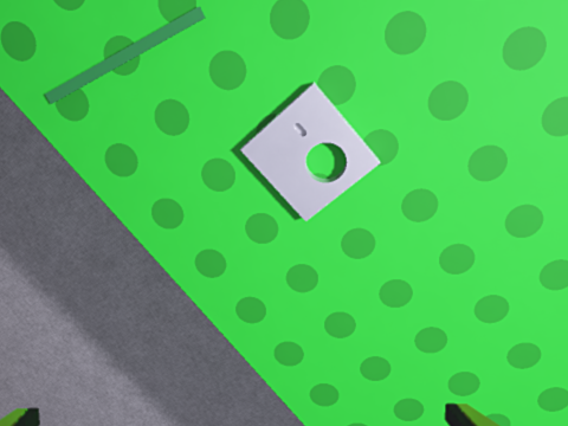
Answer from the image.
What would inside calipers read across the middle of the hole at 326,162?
approx. 1.3 inches
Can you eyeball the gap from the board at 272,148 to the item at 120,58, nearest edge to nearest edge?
approx. 3.4 inches
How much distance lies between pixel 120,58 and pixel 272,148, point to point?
approx. 5.3 inches
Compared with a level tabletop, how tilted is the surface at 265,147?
approx. 0 degrees
